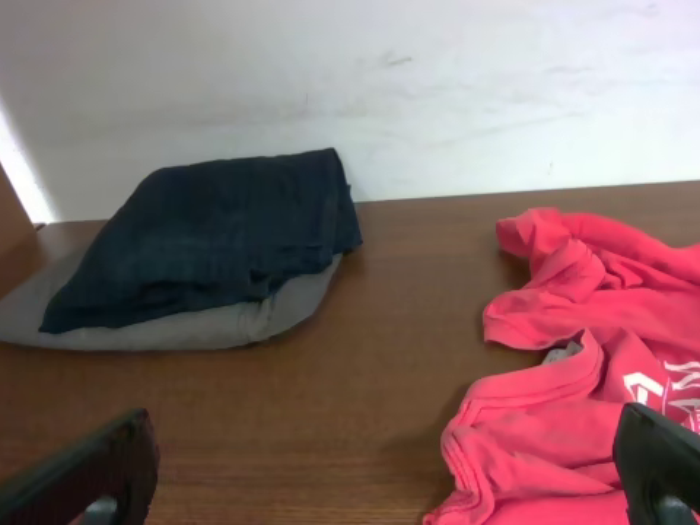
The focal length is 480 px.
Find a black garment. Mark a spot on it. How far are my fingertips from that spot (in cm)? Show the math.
Where the fingertips would meet: pixel (385, 431), depth ~ 9.5 cm
Black garment: pixel (223, 226), depth ~ 46.8 cm
Forward = object depth - fingertip depth = 46.8 - 9.5 = 37.3 cm
Right of the fingertips ~ -16.4 cm
Down from the fingertips ~ -7.0 cm
Straight-line distance = sqrt(forward**2 + right**2 + down**2) = sqrt(37.3**2 + (-16.4)**2 + (-7.0)**2) = 41.3 cm
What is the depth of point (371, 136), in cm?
59.3
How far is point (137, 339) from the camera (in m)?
0.383
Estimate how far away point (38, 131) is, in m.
0.623
